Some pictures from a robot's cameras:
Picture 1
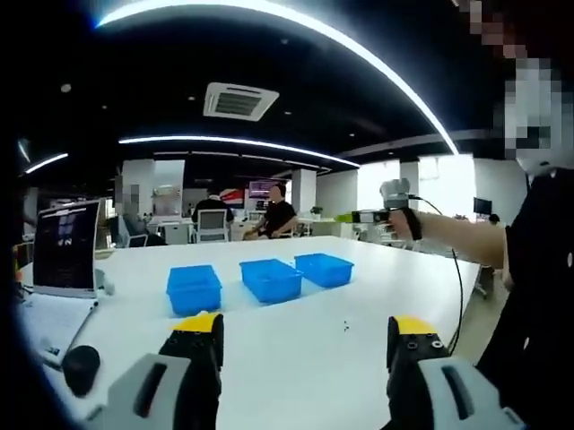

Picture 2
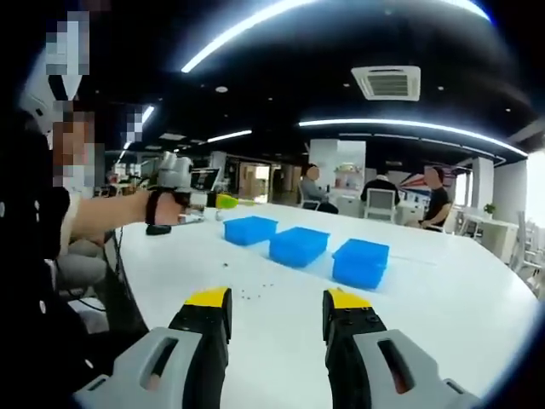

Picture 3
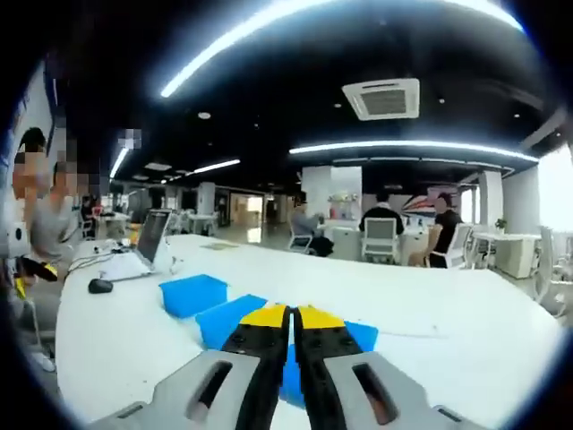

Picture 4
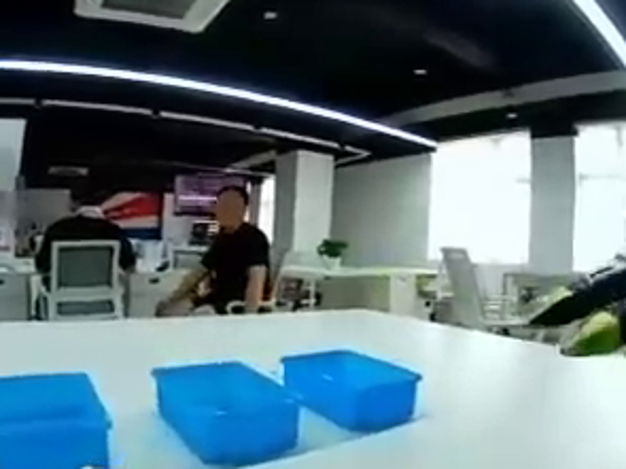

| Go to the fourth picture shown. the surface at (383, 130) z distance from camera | 4.92 metres |
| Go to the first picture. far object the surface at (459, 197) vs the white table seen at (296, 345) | the surface at (459, 197) |
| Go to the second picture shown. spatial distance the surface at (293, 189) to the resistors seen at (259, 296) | 4.28 metres |
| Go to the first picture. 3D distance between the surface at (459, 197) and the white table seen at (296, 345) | 4.83 metres |
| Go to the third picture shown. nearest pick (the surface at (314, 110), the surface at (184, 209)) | the surface at (314, 110) |
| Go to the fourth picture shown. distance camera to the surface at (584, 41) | 2.78 metres |
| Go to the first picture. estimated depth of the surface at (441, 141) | 2.69 metres |
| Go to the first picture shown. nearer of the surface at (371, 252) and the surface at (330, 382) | the surface at (330, 382) |
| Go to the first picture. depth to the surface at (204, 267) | 0.46 metres |
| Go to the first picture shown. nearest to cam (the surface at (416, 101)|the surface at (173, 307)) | the surface at (173, 307) |
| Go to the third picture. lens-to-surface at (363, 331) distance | 0.28 metres |
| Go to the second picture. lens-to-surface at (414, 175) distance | 3.78 metres |
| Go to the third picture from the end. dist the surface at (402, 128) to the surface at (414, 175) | 1.34 metres |
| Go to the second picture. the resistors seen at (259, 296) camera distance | 0.29 metres |
